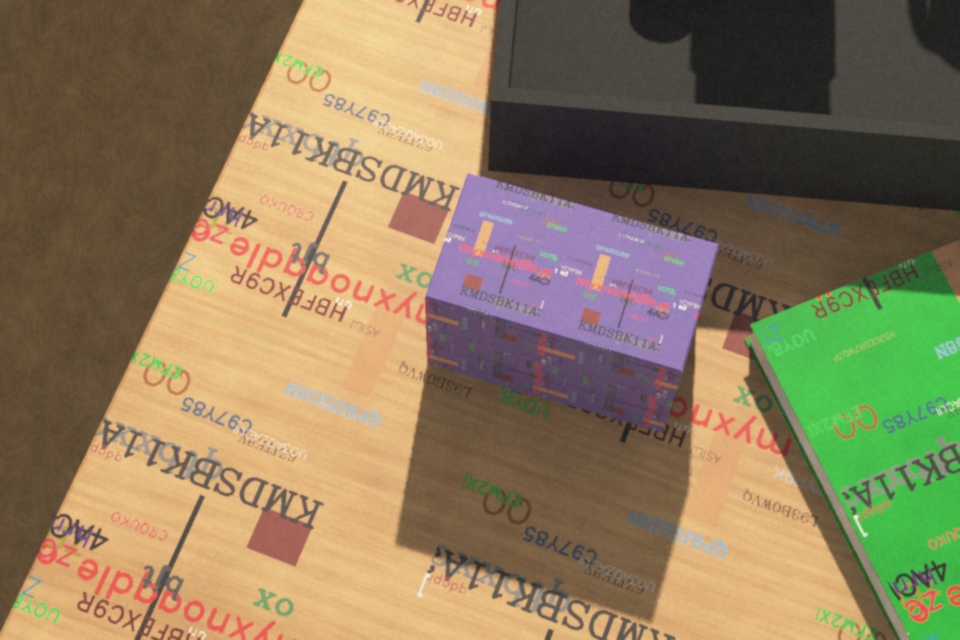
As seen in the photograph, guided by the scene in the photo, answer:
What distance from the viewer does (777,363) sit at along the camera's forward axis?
928mm

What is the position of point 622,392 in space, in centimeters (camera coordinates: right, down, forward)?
(6.4, 3.3, 90.2)

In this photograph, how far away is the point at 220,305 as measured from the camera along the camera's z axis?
956 mm

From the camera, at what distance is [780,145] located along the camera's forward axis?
3.050 feet

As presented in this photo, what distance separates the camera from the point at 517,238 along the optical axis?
2.879 ft

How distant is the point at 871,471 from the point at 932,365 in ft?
0.198

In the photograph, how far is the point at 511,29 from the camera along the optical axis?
0.927 metres

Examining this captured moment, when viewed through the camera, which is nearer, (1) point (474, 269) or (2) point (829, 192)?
(1) point (474, 269)

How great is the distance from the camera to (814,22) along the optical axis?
1.012m

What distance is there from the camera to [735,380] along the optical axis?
0.946m

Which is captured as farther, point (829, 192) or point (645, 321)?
point (829, 192)

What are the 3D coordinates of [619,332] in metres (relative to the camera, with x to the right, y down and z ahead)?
(0.060, 0.005, 0.862)

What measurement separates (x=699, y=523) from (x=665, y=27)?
10.12 inches

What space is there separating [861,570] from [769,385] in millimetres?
96

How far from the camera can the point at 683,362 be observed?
858 millimetres

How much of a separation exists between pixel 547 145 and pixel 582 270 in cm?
10.1

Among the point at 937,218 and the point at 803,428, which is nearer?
the point at 803,428

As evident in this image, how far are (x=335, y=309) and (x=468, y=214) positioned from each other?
10.7cm

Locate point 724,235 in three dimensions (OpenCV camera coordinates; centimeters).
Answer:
(11.9, -4.1, 97.3)

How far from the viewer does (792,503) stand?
925 mm

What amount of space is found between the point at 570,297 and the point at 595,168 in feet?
0.399
